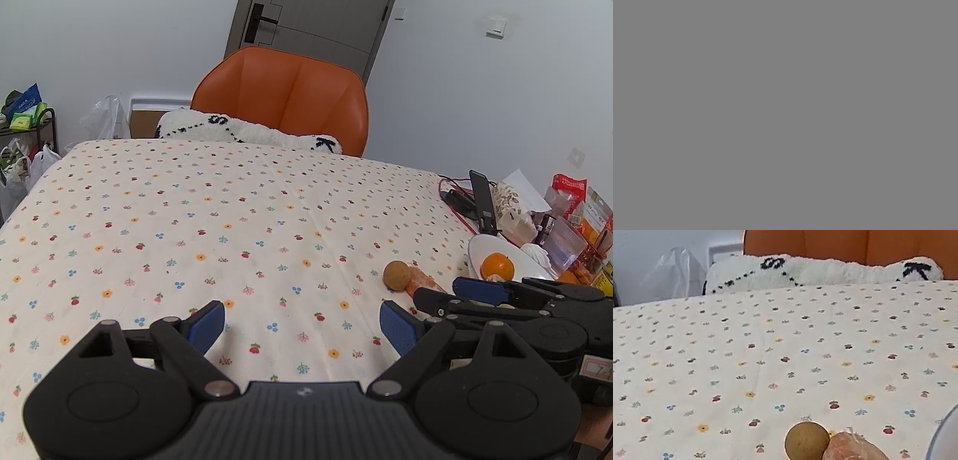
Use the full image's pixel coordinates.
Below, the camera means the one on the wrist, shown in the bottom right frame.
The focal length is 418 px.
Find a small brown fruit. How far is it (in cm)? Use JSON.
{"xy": [807, 445], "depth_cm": 23.1}
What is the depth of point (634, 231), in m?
1.602
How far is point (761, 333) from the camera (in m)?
0.397
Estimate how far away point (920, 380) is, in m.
0.308
